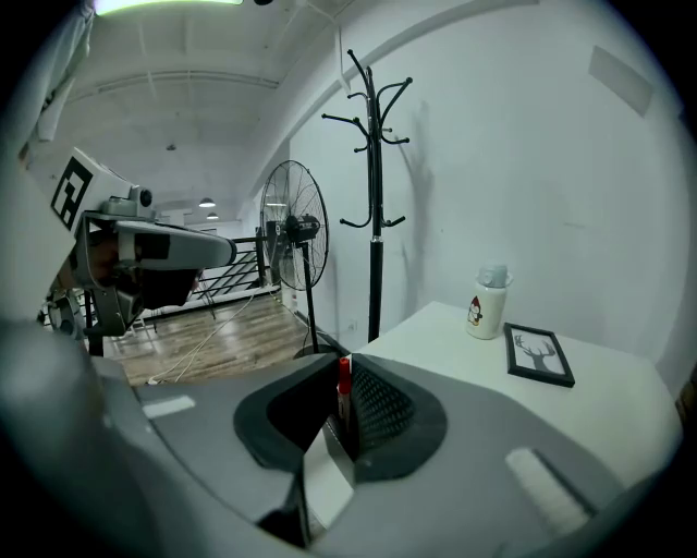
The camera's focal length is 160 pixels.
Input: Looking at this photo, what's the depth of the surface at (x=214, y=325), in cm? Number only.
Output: 176.4
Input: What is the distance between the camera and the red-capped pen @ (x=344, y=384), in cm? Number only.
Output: 9.6
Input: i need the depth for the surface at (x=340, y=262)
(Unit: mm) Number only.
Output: 1116
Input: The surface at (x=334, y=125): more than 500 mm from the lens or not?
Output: yes
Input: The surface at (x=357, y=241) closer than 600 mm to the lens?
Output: no
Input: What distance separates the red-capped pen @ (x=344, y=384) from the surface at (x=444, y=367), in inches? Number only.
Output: 10.9
